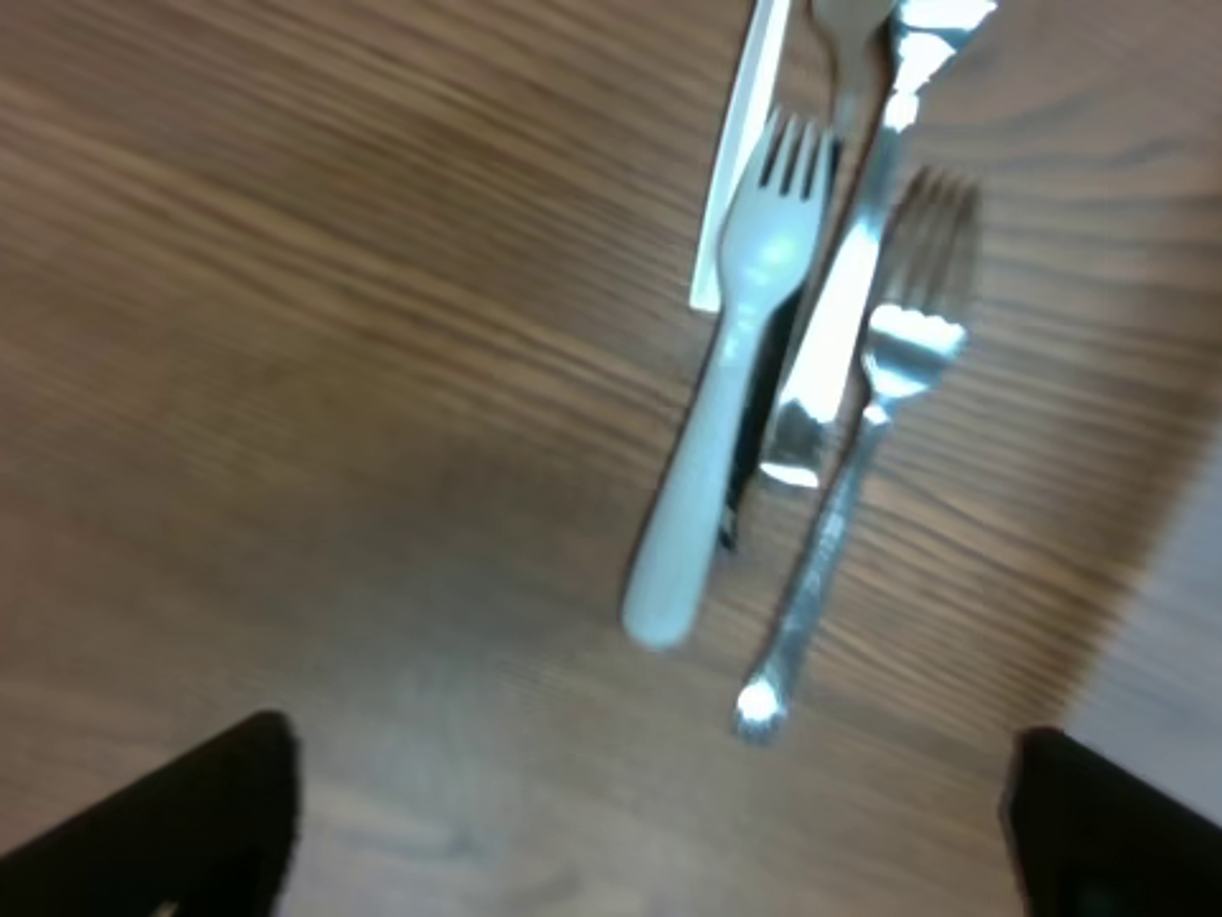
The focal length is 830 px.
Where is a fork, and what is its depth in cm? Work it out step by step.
Location: (777, 205)
Edges: (638, 641), (807, 123)
Size in pixels = sqrt((807 - 638)^2 + (641 - 123)^2) = 545 px
True size: about 15.9 cm
Depth = focal length * true size / size in pixels = 830 * 15.9 / 545 = 24.2 cm
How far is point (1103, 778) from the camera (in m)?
0.077
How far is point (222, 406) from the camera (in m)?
0.240
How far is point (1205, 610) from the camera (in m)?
0.264
